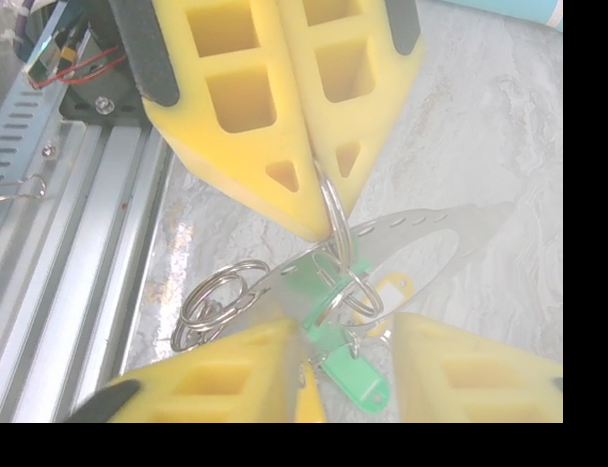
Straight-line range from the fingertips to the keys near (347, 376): 0.159 m.
